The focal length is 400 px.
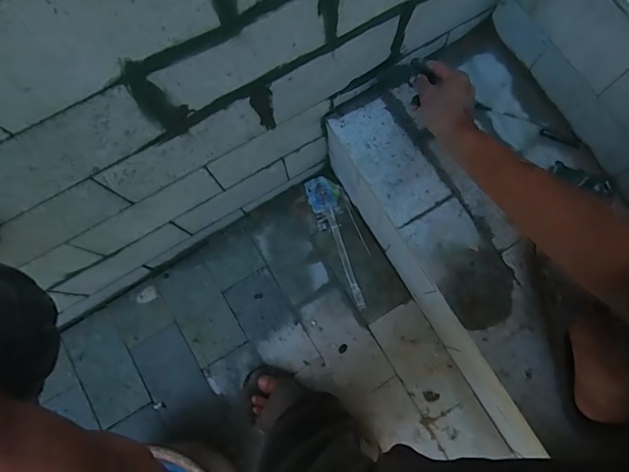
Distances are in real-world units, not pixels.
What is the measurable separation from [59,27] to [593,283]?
47.6 centimetres

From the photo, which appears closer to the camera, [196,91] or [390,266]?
[196,91]

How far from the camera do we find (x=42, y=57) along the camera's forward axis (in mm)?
297

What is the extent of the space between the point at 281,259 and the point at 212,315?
16.8cm

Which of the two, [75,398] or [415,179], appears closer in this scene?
[415,179]

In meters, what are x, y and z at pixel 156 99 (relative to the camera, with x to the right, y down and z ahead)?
(-0.150, -0.130, 0.393)

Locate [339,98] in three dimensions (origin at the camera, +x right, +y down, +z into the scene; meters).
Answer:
(0.036, -0.197, 0.578)

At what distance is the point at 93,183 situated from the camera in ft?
1.514

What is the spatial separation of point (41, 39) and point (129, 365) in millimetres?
645

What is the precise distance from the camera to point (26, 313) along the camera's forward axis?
0.199 metres

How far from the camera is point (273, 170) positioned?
0.671 m

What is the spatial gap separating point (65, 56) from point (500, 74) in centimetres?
56.7

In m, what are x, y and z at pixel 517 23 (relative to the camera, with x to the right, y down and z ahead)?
(0.291, -0.304, 0.564)

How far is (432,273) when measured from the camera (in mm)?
546

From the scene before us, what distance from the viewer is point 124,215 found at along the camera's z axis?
55.3cm

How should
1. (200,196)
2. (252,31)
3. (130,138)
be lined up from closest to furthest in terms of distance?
(252,31) → (130,138) → (200,196)

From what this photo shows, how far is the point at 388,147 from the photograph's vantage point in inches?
23.19

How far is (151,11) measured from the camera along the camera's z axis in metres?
0.307

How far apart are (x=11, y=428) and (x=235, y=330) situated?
627 mm

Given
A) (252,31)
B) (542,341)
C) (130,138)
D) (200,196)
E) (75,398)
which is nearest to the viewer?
(252,31)

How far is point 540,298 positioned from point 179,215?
53.4 centimetres

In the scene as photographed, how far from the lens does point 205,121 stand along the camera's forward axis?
46.4 centimetres

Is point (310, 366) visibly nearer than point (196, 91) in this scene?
No
